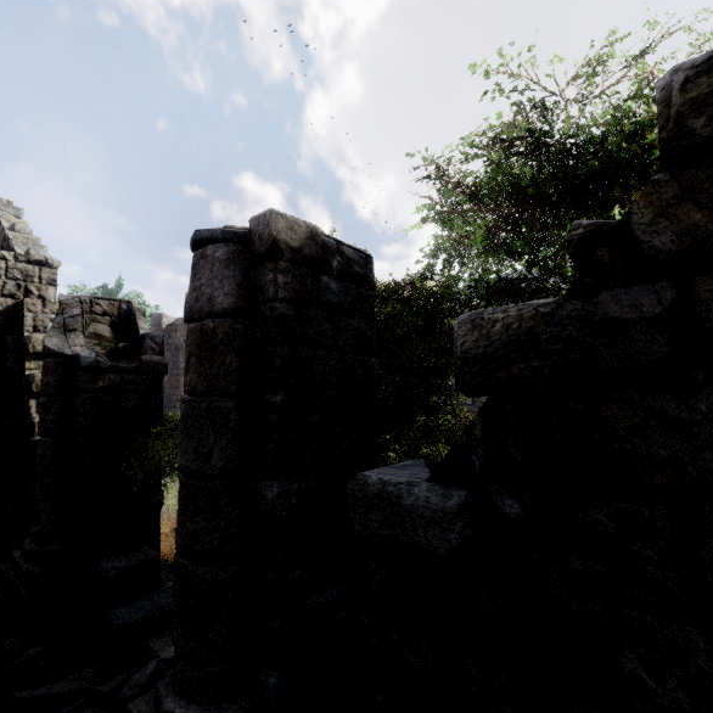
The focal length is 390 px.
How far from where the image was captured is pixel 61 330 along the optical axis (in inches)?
251

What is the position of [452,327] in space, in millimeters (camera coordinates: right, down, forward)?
(1571, -461, 6497)

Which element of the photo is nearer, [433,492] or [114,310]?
[433,492]

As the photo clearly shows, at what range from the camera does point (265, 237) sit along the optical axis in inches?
118

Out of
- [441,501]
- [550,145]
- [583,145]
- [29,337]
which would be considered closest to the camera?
[441,501]

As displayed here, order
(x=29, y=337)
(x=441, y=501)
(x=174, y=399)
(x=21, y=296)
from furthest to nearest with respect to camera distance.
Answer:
1. (x=174, y=399)
2. (x=21, y=296)
3. (x=29, y=337)
4. (x=441, y=501)

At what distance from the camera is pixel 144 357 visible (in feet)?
21.4

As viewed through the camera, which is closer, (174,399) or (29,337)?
(29,337)

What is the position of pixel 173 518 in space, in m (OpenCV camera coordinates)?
(-6.20, 5.51, 12.85)

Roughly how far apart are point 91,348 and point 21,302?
493 cm

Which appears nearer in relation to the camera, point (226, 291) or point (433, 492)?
point (433, 492)

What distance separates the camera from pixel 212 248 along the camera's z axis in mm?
3099

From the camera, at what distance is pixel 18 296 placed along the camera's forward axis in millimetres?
9658

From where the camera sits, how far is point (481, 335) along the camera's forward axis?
7.06 ft

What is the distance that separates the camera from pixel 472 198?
458 cm

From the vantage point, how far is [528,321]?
201 cm

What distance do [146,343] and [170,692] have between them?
5.34 meters

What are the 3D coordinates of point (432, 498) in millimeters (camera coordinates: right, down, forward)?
(432, 812, 2213)

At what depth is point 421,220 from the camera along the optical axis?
10.2ft

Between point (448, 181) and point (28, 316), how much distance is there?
33.7ft

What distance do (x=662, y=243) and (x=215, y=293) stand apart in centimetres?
276

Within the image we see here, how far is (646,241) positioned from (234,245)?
105 inches

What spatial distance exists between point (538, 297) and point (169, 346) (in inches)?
1154
